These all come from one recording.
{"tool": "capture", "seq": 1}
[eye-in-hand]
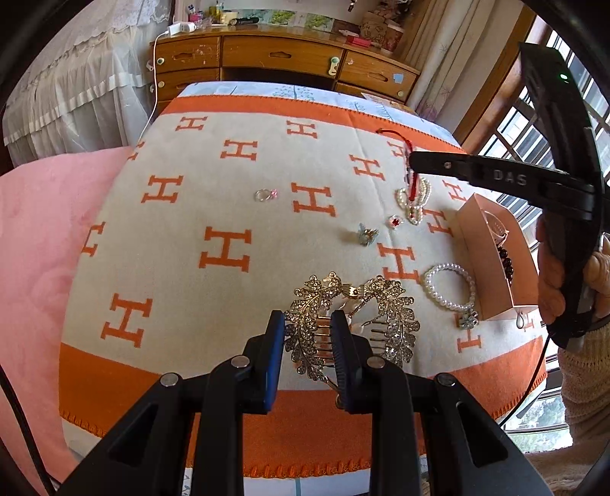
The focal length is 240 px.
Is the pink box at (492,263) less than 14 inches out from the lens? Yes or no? yes
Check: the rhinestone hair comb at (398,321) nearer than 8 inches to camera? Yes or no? yes
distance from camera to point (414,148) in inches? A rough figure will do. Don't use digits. fourteen inches
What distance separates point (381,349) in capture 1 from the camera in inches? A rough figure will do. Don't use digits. five inches
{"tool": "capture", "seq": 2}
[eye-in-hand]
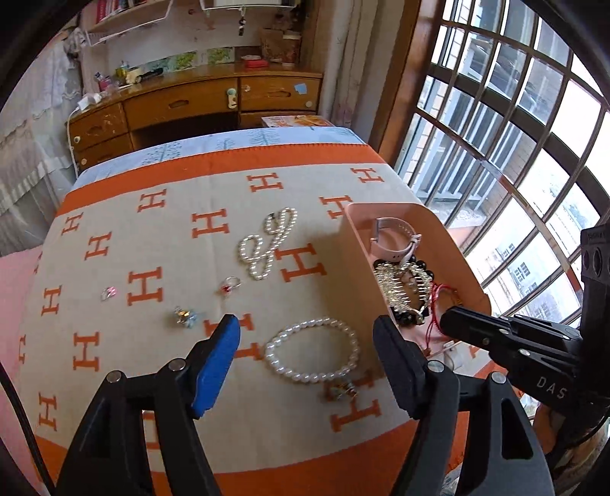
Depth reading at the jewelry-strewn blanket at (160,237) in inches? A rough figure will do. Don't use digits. ten inches
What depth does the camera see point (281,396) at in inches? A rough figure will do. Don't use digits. seven inches
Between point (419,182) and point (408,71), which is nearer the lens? point (408,71)
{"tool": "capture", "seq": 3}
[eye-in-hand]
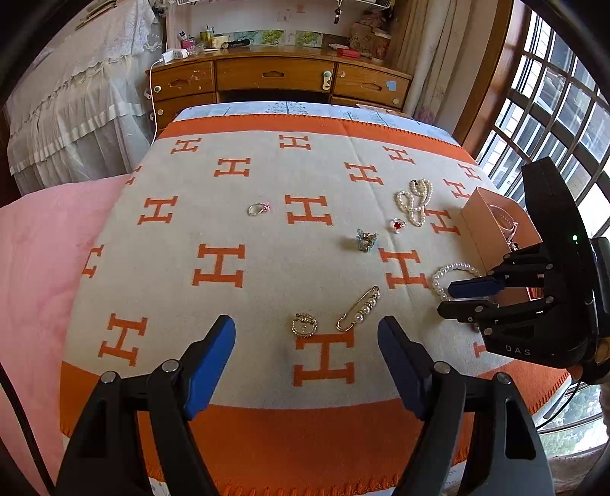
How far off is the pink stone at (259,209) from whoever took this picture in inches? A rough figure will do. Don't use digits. ten inches
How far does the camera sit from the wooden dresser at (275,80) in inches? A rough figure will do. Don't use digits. thirty inches
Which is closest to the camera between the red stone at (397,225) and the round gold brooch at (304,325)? the round gold brooch
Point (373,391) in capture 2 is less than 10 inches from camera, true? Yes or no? yes
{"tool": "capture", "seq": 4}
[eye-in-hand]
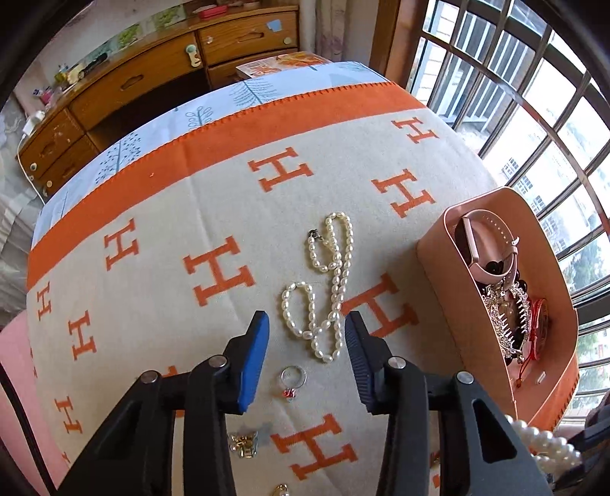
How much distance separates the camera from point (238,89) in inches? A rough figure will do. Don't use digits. eleven inches
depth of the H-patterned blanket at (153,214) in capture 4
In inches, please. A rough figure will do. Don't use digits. seven inches
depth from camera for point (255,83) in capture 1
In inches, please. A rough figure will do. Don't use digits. sixteen inches
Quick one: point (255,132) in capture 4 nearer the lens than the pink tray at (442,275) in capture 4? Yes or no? no
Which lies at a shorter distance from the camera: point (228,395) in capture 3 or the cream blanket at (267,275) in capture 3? point (228,395) in capture 3
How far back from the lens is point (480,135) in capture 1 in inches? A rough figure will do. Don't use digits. twenty-five inches
